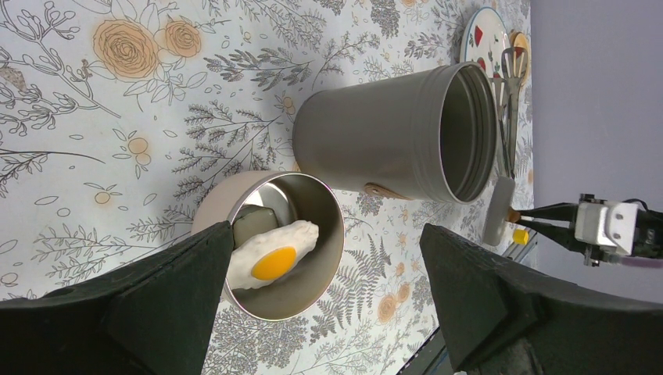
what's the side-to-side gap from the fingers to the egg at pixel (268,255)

Left: 4.8 centimeters

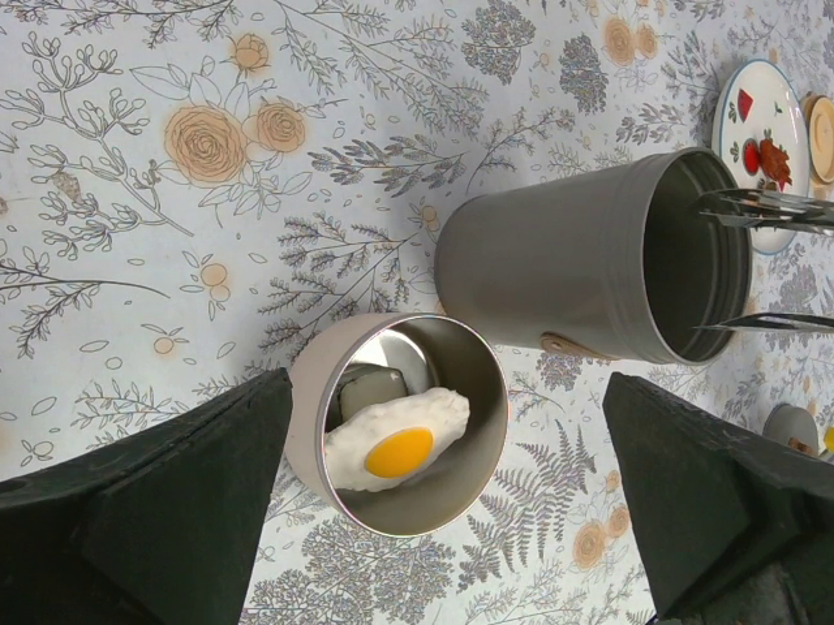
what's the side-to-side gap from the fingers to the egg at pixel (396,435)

Left: 3.0 centimeters

